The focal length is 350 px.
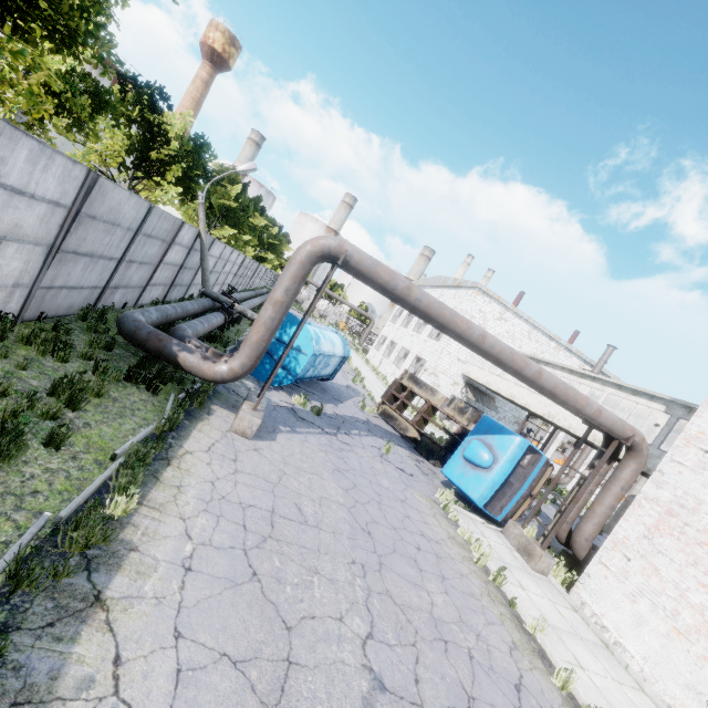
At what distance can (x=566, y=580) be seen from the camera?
11.1 metres

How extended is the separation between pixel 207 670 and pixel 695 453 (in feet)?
39.8

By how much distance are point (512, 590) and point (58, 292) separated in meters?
13.4

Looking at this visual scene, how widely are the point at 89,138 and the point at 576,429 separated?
2758cm

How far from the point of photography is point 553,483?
39.4 feet

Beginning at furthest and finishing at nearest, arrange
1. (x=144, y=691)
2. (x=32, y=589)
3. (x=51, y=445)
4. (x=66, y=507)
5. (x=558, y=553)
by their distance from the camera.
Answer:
(x=558, y=553) → (x=51, y=445) → (x=66, y=507) → (x=32, y=589) → (x=144, y=691)

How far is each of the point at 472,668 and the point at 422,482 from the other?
7.16 metres

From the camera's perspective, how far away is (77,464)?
5164 millimetres

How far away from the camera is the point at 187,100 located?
77250 millimetres

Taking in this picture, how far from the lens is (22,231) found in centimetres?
661

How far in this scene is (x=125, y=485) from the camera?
5027mm

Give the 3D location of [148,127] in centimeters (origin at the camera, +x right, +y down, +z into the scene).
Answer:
(-935, -1030, 1612)

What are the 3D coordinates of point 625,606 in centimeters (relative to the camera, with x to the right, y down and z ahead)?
(701, 652, 913)

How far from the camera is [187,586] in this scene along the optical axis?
4.35 m

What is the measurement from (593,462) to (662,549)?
10.7 ft

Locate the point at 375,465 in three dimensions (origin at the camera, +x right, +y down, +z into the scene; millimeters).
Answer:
(725, 3737, 11898)

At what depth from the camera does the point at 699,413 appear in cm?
981

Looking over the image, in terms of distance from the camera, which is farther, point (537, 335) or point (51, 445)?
point (537, 335)

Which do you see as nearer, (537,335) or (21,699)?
(21,699)

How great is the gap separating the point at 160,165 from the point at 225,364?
1395 cm

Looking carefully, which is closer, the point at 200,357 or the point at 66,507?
the point at 66,507

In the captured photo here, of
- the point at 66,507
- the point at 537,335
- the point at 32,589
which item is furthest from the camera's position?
the point at 537,335

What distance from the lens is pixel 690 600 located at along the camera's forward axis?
816 centimetres
